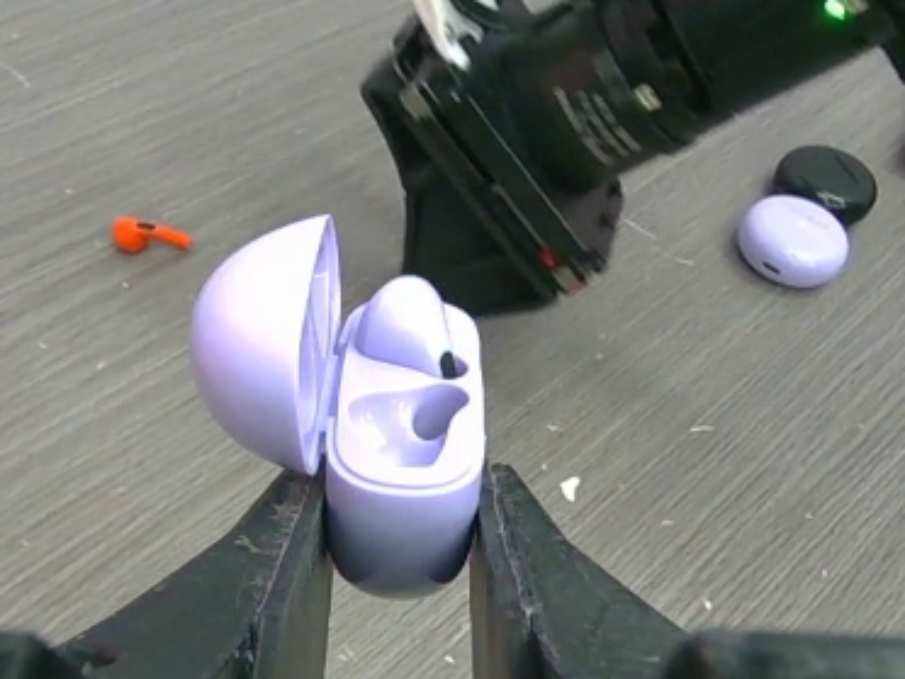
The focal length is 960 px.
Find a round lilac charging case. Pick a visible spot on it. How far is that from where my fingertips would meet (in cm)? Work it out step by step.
Where the fingertips would meet: pixel (391, 480), depth ≈ 14.9 cm
Round lilac charging case: pixel (791, 239), depth ≈ 42.8 cm
Forward = object depth - fingertip depth = 42.8 - 14.9 = 27.9 cm
Right of the fingertips ≈ 17.6 cm
Down from the fingertips ≈ -7.6 cm
Distance = sqrt(forward^2 + right^2 + down^2) = sqrt(27.9^2 + 17.6^2 + (-7.6)^2) = 33.9 cm
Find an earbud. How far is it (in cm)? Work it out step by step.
Location: (402, 329)
Edges: (365, 310), (449, 333)
Size in pixels = sqrt((449 - 365)^2 + (333 - 310)^2) = 87 px
Physical size ≈ 1.3 cm
Depth = focal length * physical size / size in pixels = 960 * 1.3 / 87 = 14.3 cm
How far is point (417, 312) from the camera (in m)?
0.137
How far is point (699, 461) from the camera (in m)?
0.370
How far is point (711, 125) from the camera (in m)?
0.278
